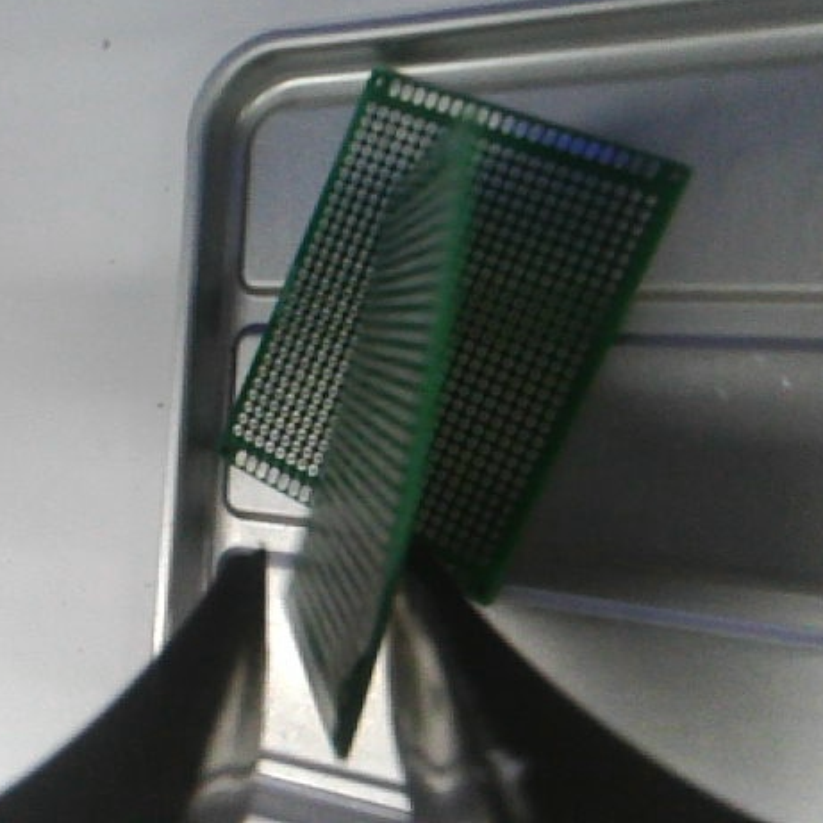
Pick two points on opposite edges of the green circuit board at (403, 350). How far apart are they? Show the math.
Actual size ≈ 9.5 cm
Endpoints: (314, 693), (463, 125)
Size in pixels = √((463 - 314)² + (693 - 125)²) = 587 px
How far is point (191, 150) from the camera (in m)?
0.177
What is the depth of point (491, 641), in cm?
8.7
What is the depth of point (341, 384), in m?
0.165
